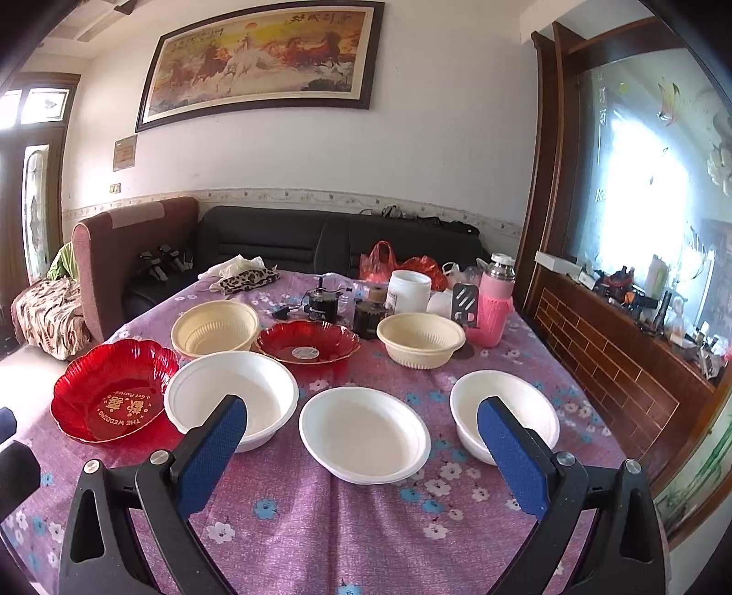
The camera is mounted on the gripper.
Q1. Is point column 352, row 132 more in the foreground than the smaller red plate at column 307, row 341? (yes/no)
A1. No.

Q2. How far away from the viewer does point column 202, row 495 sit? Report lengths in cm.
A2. 6.5

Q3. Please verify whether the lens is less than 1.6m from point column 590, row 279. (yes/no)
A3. Yes.

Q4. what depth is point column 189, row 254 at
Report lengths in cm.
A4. 145.3

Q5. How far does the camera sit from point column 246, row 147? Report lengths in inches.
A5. 60.2

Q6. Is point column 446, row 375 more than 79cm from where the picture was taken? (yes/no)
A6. No.

